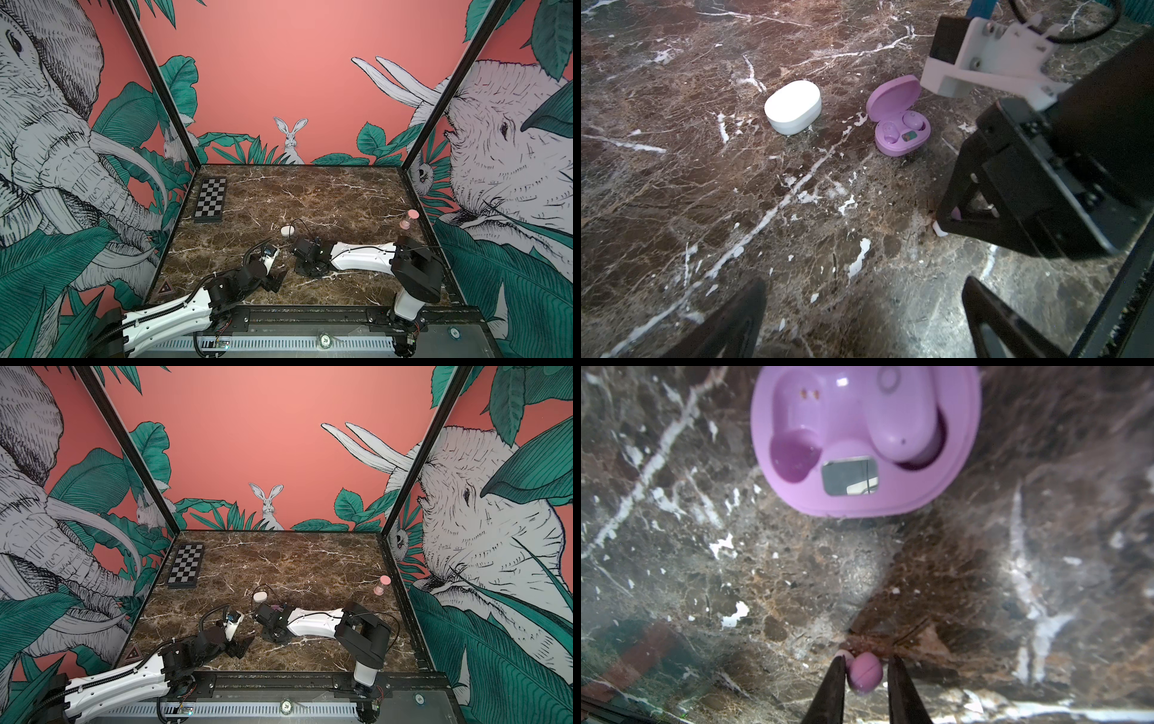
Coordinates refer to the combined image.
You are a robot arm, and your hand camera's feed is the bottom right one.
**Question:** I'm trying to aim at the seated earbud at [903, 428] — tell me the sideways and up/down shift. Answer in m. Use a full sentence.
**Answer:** To center the seated earbud at [903, 428] on the tool axis, the gripper moves 0.009 m to the right and 0.090 m up.

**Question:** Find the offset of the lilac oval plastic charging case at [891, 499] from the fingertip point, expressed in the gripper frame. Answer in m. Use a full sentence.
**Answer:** Seen from the gripper's frame, the fingertips reach the lilac oval plastic charging case at [891, 499] by moving 0.008 m to the right, 0.075 m up and 0.009 m back.

